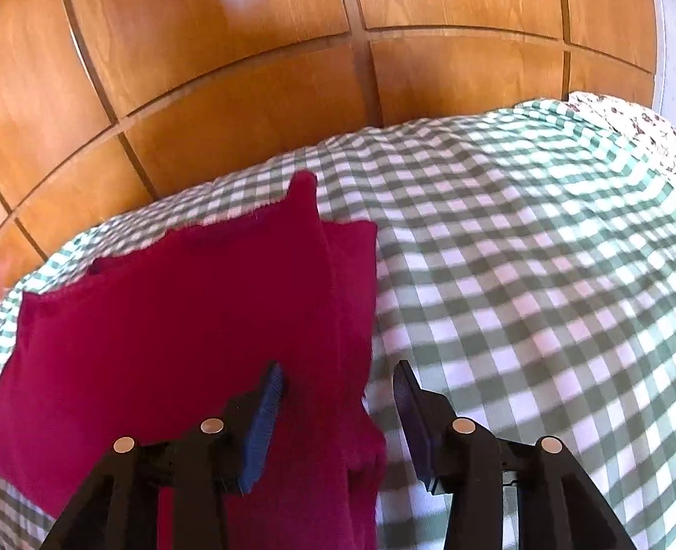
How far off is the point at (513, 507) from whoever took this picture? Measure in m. 0.090 m
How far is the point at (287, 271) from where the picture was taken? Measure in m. 0.178 m
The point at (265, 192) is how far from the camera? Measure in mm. 307 mm
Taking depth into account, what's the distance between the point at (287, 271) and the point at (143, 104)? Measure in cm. 41.1 cm
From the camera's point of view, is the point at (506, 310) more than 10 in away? no
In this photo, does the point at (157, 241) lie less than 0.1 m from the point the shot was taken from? no
